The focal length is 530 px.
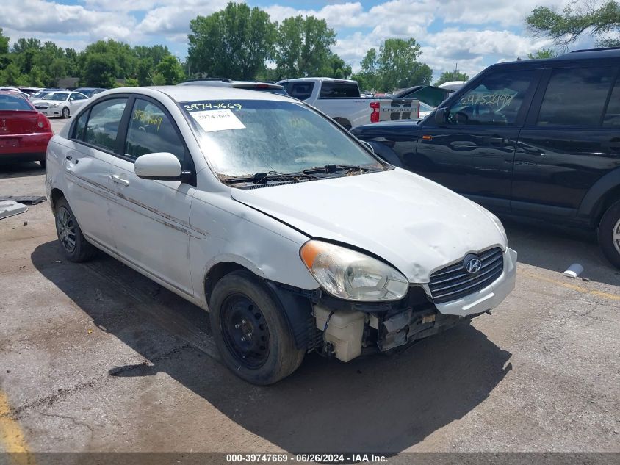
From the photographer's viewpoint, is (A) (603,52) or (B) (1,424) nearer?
(B) (1,424)

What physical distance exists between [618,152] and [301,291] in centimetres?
397

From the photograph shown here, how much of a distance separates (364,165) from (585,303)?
2.28m

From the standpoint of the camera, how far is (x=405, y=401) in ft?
10.3

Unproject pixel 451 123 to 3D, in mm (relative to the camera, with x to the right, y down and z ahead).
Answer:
(1753, -1357, 6530)

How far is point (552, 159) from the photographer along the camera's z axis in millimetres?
5592

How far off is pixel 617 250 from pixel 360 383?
136 inches

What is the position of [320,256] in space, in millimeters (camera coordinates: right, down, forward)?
(57, 130, 2832)

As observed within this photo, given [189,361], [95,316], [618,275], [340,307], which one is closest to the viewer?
[340,307]

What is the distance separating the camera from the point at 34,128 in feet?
33.2

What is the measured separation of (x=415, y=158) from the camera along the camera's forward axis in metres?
6.87

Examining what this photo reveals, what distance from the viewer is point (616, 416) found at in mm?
3020

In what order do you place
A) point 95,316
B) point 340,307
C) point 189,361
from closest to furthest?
point 340,307
point 189,361
point 95,316

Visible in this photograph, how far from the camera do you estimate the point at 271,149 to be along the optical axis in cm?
385

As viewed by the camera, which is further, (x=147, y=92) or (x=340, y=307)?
(x=147, y=92)

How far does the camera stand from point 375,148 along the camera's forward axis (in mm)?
7218

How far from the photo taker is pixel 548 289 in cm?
488

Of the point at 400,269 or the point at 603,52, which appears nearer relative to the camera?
the point at 400,269

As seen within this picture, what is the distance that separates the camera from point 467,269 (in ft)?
10.3

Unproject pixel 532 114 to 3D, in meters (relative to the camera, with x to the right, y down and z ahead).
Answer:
(2.46, -1.30, 5.83)

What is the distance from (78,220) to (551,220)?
4860 millimetres

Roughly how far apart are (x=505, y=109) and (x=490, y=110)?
0.18 m

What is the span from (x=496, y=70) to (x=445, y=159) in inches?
46.4
